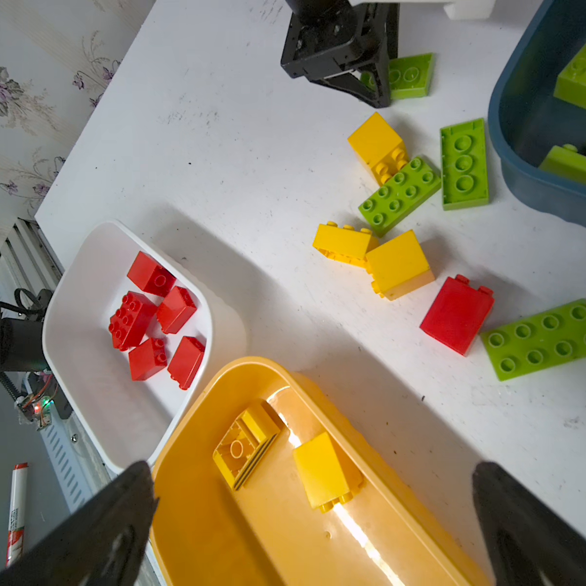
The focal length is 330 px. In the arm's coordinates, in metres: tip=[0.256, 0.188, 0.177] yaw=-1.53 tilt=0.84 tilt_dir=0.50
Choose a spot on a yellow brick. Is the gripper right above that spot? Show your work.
Yellow brick: pixel (331, 477)
Going straight down, the gripper lands at: (412, 421)
Offset right in the image ≈ -0.050 m
Offset up in the image ≈ -0.033 m
Image right, in the arm's axes = (cos(yaw), sin(yaw)) = (cos(-1.53), sin(-1.53)) = (0.041, -0.999)
Image up, in the arm's axes = (-sin(yaw), cos(yaw)) = (0.999, 0.041)
Move = offset right × image right + offset up × image up = -0.050 × (0.041, -0.999) + (-0.033) × (0.999, 0.041) = (-0.035, 0.049) m
Goal = tip + move = (0.256, 0.188) + (-0.035, 0.049) = (0.221, 0.237) m
Distance to move = √((-0.035)² + 0.049²) = 0.060 m
Lined up (within 0.02 m)? 0.060 ≥ 0.02, so no
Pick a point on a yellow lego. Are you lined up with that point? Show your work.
Yellow lego: pixel (377, 145)
Going straight down, the gripper lands at: (412, 421)
Offset right in the image ≈ -0.004 m
Offset up in the image ≈ 0.199 m
Image right, in the arm's axes = (cos(yaw), sin(yaw)) = (cos(-1.53), sin(-1.53)) = (0.041, -0.999)
Image up, in the arm's axes = (-sin(yaw), cos(yaw)) = (0.999, 0.041)
Move = offset right × image right + offset up × image up = -0.004 × (0.041, -0.999) + 0.199 × (0.999, 0.041) = (0.199, 0.012) m
Goal = tip + move = (0.256, 0.188) + (0.199, 0.012) = (0.455, 0.200) m
Distance to move = √(0.199² + 0.012²) = 0.199 m
Lined up (within 0.02 m)? 0.199 ≥ 0.02, so no
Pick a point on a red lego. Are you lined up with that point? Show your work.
Red lego: pixel (462, 306)
Going straight down, the gripper lands at: (412, 421)
Offset right in the image ≈ 0.044 m
Offset up in the image ≈ 0.069 m
Image right, in the arm's axes = (cos(yaw), sin(yaw)) = (cos(-1.53), sin(-1.53)) = (0.041, -0.999)
Image up, in the arm's axes = (-sin(yaw), cos(yaw)) = (0.999, 0.041)
Move = offset right × image right + offset up × image up = 0.044 × (0.041, -0.999) + 0.069 × (0.999, 0.041) = (0.071, -0.041) m
Goal = tip + move = (0.256, 0.188) + (0.071, -0.041) = (0.327, 0.147) m
Distance to move = √(0.071² + (-0.041)²) = 0.082 m
Lined up (within 0.02 m)? 0.082 ≥ 0.02, so no
